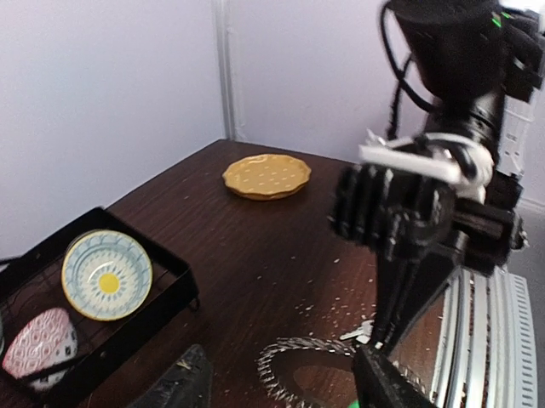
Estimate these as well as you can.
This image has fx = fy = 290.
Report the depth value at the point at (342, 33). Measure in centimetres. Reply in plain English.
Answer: 61.7 centimetres from the camera.
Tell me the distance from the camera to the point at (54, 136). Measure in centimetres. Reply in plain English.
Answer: That's 43.6 centimetres.
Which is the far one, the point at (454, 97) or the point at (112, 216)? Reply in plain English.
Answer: It would be the point at (112, 216).
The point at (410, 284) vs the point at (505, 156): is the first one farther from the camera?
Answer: Nope.
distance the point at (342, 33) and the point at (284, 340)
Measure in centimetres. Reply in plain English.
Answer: About 69.2 centimetres apart.
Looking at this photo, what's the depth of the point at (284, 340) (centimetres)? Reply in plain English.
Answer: Around 33.0 centimetres.
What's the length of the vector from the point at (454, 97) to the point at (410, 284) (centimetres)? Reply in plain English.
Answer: About 10.5 centimetres apart.
